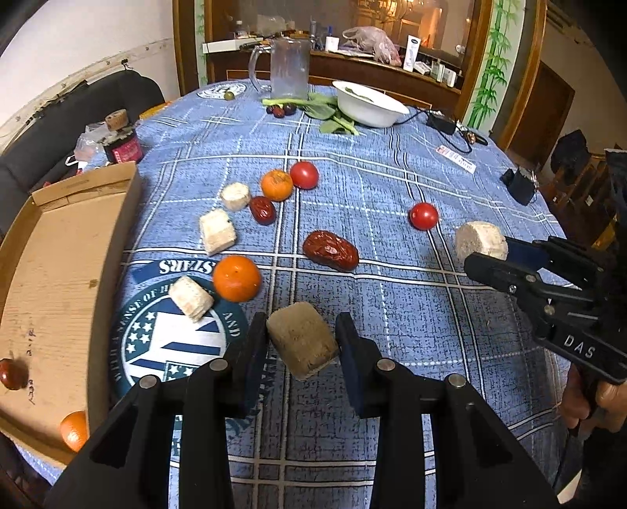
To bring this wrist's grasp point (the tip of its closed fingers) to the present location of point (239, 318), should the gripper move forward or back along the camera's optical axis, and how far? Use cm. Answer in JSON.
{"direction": "forward", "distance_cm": 3.2}

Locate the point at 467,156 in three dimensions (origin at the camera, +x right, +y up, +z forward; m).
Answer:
(0.345, 0.208, 0.385)

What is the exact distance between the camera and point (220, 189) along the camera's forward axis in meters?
0.25

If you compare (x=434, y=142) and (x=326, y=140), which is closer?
(x=326, y=140)

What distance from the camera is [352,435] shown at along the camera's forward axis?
4.59 inches

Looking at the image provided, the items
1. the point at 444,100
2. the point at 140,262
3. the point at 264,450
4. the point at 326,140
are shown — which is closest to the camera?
the point at 264,450

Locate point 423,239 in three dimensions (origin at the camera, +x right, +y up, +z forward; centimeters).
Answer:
(12.4, 1.8, 22.5)

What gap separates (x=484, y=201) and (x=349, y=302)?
29.6 centimetres

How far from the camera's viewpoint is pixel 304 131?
1.143 feet

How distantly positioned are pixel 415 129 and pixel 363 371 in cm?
50.6

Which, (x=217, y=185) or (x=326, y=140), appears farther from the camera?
(x=326, y=140)

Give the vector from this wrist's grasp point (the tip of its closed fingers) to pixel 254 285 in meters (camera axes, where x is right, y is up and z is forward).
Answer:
(-0.032, 0.016, 0.030)

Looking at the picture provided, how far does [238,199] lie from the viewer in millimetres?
217

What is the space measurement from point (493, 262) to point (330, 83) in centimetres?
98.8

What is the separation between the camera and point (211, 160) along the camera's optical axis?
0.28 metres

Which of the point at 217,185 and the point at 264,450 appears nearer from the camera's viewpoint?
the point at 264,450

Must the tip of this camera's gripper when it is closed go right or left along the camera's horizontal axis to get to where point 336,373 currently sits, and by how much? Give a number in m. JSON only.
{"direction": "right", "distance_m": 0.023}

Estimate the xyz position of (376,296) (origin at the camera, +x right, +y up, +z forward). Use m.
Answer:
(0.058, -0.031, 0.180)

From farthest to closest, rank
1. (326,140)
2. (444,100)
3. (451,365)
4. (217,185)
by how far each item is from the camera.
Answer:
(444,100) > (326,140) > (217,185) > (451,365)

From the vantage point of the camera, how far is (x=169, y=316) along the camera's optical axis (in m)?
0.16

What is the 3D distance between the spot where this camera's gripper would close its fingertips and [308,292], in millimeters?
51

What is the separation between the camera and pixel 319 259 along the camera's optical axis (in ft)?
0.61

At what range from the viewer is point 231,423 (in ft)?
0.38

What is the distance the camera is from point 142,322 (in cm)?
14.9

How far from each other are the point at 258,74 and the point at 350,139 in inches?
35.88

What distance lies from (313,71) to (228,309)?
1.01 meters

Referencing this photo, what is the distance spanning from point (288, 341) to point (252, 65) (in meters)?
0.49
